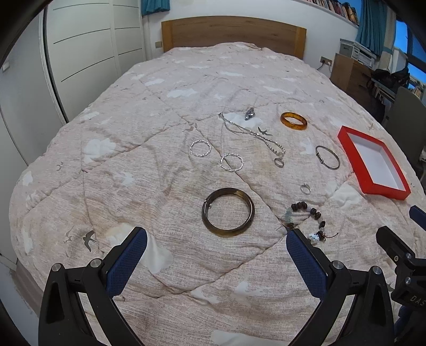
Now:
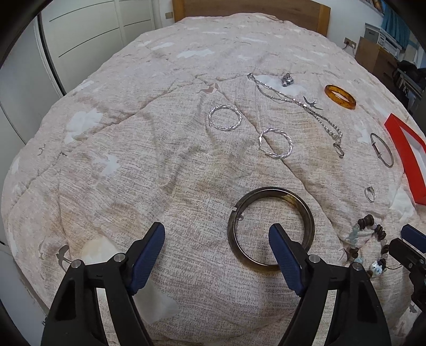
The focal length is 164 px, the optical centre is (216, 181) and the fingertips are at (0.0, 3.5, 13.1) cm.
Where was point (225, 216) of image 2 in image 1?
[200, 205]
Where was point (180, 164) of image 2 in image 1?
[173, 177]
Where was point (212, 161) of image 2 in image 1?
[192, 175]
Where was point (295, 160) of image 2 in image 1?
[243, 171]
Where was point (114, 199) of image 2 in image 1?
[132, 198]
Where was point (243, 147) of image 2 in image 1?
[210, 166]
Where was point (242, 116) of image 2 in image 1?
[211, 147]
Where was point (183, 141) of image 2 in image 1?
[174, 164]
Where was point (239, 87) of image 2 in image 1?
[211, 125]
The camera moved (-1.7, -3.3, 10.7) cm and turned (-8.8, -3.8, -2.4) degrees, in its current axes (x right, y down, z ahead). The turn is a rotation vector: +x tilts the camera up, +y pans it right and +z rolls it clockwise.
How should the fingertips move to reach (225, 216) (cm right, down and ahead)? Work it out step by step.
In image 1: (200, 205)
Lens distortion: small
With the camera's turn undone = (200, 205) rotated by (8.8, 3.8, 2.4) degrees = (211, 179)
Parallax in y = 179 - 216 = -37 px
Pixels from centre = 179 - 181 = -2 px
Depth = (focal length * move down - pixels from centre * move ahead) / parallax = (164 * (-3.3) - (-2) * 10.7) / (-37) = (-541.2 - (-21.4)) / (-37) = -519.8 / (-37) = 14.0 cm
Right of the camera = (x - centre x) * depth / focal length = (225 - 216) * 14.0 / 164 = 0.8 cm
Down from the camera = (y - centre y) * depth / focal length = (216 - 181) * 14.0 / 164 = 3.0 cm
Offset = (right, down, depth) - fingertips = (0.8, 3.0, 14.0) - (0.0, 3.5, 13.1) = (0.8, -0.5, 0.9) cm
Would closing now pinch that exact spot? maybe
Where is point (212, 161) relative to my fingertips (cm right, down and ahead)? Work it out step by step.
In image 1: (192, 175)
Lens distortion: small
With the camera's turn undone = (192, 175) rotated by (8.8, 3.8, 2.4) degrees = (204, 149)
Parallax in y = 149 - 161 = -12 px
Pixels from centre = 149 - 181 = -32 px
Depth = (focal length * move down - pixels from centre * move ahead) / parallax = (164 * (-3.3) - (-32) * 10.7) / (-12) = (-541.2 - (-342.4)) / (-12) = -198.8 / (-12) = 16.6 cm
Right of the camera = (x - centre x) * depth / focal length = (212 - 216) * 16.6 / 164 = -0.4 cm
Down from the camera = (y - centre y) * depth / focal length = (161 - 181) * 16.6 / 164 = -2.0 cm
Offset = (right, down, depth) - fingertips = (-0.4, -2.0, 16.6) - (0.0, 3.5, 13.1) = (-0.4, -5.5, 3.5) cm
Would closing now pinch that exact spot? no
